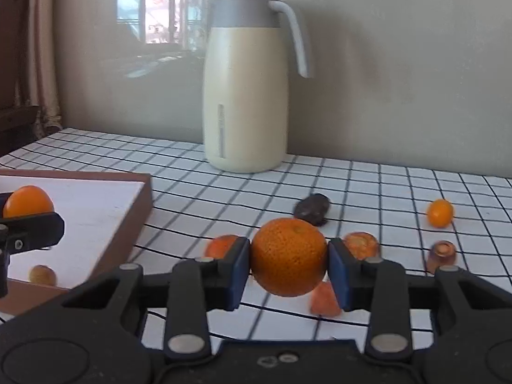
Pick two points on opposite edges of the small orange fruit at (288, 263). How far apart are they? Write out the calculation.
Physical size ≈ 3.3 cm
Opposite edges: (288, 217), (288, 296)
Apparent size = 296 − 217 = 79 px
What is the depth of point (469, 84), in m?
0.52
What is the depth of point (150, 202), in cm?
39.2
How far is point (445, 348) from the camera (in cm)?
5.2
